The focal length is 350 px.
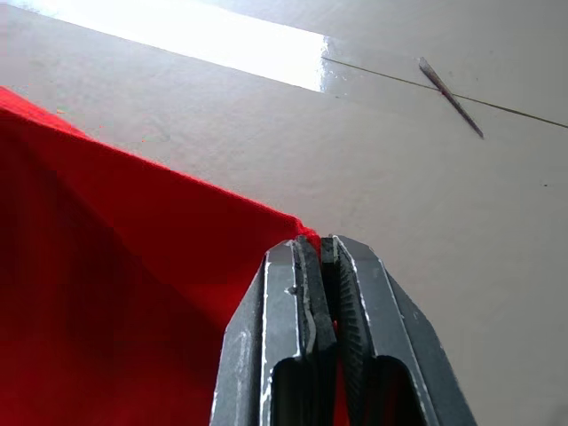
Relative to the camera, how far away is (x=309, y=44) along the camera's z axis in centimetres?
20.8

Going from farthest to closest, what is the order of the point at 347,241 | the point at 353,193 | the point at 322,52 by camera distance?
the point at 322,52 → the point at 353,193 → the point at 347,241

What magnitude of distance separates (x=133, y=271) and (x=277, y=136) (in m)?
0.09

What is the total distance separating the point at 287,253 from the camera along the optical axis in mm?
82

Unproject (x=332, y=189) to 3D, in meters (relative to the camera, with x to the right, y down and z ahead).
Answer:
(0.022, -0.010, 0.160)

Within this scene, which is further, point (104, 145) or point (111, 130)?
point (111, 130)

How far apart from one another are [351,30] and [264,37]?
0.182 feet

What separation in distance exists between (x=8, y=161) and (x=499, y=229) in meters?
0.21

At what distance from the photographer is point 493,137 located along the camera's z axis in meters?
0.18

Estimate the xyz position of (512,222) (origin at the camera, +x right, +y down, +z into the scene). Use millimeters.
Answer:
(102, 5, 153)

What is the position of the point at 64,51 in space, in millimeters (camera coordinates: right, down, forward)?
(-128, -93, 199)

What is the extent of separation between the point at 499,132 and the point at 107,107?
0.21 metres

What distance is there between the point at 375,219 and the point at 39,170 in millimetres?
141

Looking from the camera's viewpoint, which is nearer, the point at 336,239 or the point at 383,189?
the point at 336,239

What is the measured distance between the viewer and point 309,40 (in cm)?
21.0

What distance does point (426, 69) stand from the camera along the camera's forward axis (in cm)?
20.1

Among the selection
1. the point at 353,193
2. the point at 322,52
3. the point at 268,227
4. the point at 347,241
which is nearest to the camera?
the point at 347,241

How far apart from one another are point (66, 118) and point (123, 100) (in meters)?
0.03

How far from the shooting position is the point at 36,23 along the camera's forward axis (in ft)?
0.69

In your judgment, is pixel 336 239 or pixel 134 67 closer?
pixel 336 239

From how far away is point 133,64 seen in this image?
0.20 metres

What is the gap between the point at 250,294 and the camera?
7.1 centimetres

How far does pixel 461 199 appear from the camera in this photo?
159 millimetres
